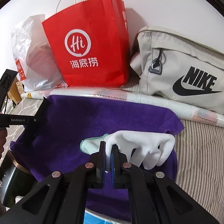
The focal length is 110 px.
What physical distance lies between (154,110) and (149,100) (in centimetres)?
2.8

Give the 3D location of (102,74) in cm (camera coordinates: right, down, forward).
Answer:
(-2.7, -10.8, 28.9)

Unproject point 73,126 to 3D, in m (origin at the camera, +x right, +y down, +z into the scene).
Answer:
(-0.092, 0.035, 0.237)

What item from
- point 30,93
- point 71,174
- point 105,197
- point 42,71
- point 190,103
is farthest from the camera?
point 30,93

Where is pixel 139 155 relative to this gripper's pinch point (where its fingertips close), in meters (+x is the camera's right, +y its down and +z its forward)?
(0.039, 0.011, -0.007)

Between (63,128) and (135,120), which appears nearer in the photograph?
(135,120)

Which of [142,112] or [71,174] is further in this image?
[142,112]

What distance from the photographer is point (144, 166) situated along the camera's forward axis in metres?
0.137

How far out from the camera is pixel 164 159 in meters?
0.128

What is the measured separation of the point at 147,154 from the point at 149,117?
9.6 centimetres

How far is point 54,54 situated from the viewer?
0.900 feet

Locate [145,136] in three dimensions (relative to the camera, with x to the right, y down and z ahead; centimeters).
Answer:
(3.9, 2.9, 12.0)

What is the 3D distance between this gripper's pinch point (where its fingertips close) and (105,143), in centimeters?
1.7

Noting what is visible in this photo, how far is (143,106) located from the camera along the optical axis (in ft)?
0.694

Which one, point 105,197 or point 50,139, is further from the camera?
point 50,139

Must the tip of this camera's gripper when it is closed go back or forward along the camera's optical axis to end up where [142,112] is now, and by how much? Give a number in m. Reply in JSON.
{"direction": "forward", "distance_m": 0.084}

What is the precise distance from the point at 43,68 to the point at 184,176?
0.498 metres

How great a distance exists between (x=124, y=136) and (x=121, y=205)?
0.362 feet

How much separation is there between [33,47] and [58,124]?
0.944 feet

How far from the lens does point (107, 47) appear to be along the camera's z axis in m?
0.226

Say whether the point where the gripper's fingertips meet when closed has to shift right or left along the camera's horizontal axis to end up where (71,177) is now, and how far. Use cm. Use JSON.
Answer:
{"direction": "left", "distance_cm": 2.4}

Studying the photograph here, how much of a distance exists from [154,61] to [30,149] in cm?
36.7

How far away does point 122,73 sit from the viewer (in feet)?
0.912

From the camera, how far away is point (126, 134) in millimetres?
117

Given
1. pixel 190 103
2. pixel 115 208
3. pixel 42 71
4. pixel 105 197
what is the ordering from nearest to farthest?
pixel 115 208, pixel 105 197, pixel 190 103, pixel 42 71

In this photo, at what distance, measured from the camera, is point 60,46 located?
0.247m

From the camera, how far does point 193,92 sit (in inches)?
7.31
